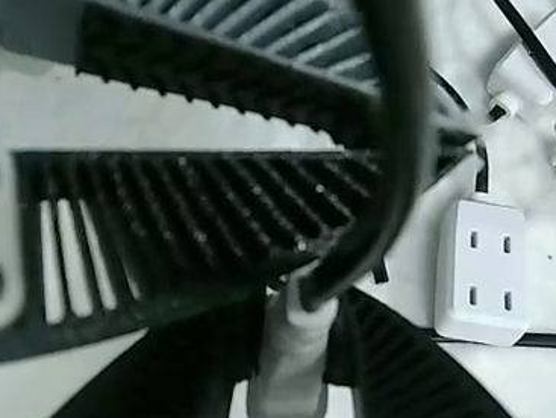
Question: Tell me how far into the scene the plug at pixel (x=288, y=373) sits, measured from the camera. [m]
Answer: 0.119 m

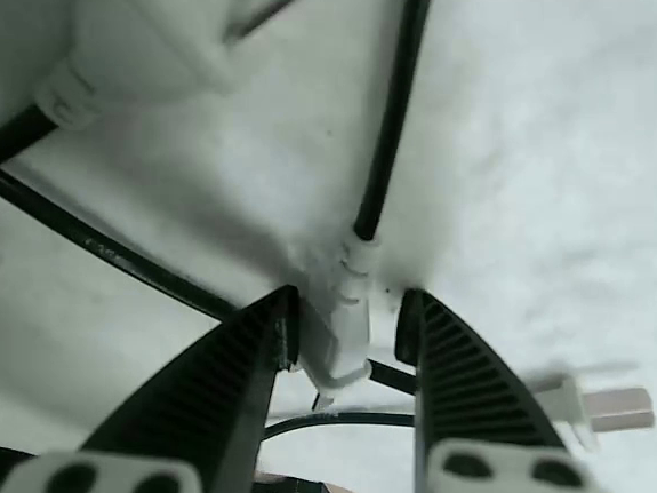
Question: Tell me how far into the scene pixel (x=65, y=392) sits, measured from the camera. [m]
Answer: 0.199 m

